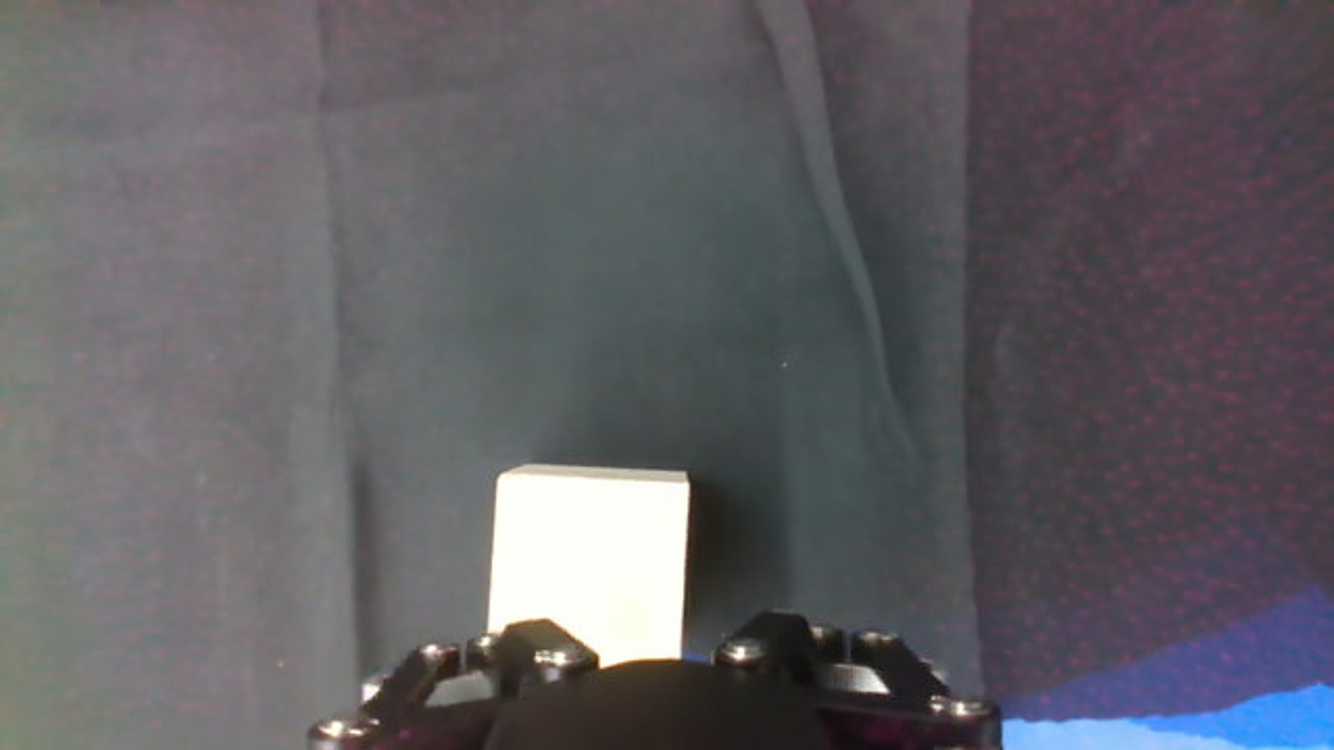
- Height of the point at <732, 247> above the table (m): 0.00
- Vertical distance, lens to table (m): 0.35
